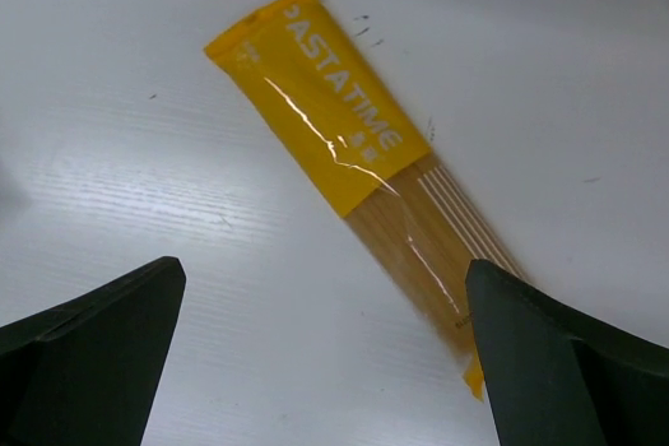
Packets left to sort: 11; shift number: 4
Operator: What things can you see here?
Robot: A pasta packet, a white surface and two dark gripper fingers
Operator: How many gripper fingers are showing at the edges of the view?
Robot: There are two gripper fingers showing.
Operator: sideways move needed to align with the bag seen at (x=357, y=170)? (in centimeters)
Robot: Close to 1.4 cm to the right.
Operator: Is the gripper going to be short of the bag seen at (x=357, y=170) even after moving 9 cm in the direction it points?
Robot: yes
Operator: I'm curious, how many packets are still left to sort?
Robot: 11 packets
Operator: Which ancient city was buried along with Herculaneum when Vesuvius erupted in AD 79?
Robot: Pompeii
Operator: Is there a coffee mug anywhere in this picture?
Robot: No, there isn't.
